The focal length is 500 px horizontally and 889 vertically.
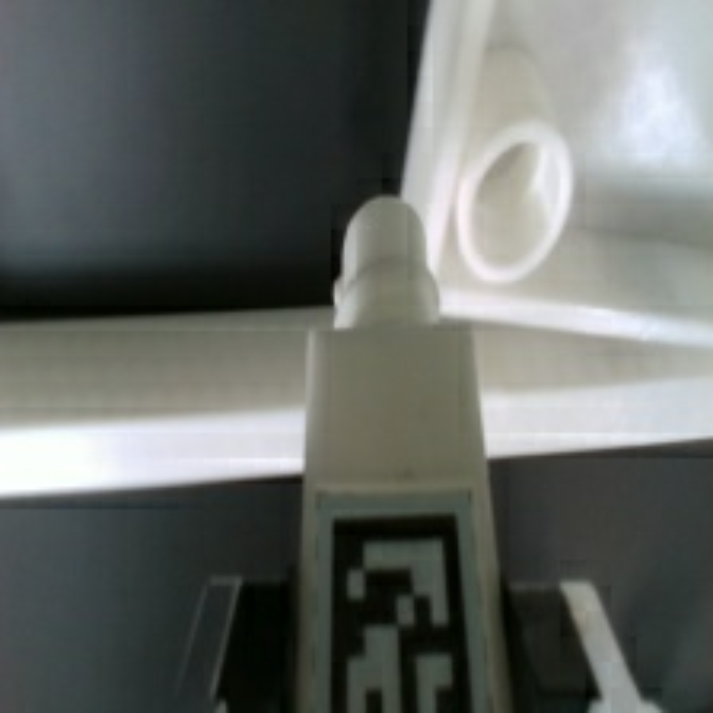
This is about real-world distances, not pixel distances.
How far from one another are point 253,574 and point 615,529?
7.79 inches

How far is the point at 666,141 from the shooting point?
0.175 metres

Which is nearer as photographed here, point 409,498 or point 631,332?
point 409,498

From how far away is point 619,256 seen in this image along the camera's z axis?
7.29 inches

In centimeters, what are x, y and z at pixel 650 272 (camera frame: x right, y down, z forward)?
(10.5, -1.6, 18.4)

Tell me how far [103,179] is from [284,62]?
6.7 centimetres

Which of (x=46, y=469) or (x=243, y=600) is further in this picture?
(x=46, y=469)

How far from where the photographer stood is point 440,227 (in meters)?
0.150

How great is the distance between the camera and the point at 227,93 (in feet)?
0.533

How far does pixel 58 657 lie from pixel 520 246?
0.284 metres

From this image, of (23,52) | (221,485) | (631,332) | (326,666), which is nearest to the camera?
(326,666)

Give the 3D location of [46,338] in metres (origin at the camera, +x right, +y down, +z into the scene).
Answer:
(-0.117, -0.002, 0.187)

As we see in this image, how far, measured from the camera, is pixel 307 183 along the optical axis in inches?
6.99

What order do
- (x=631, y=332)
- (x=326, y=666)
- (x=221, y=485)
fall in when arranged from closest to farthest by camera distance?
(x=326, y=666), (x=631, y=332), (x=221, y=485)

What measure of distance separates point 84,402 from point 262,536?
0.104 meters

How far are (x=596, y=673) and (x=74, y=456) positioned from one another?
17.2 cm

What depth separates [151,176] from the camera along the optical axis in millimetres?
172

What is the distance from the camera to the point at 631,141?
0.573ft

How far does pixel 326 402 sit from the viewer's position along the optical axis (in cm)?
8.4

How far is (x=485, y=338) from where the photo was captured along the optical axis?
0.192 meters

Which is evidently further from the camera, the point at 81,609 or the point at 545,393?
the point at 81,609

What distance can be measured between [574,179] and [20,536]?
26.3 cm

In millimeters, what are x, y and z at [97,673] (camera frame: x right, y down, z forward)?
(-157, 108, 300)
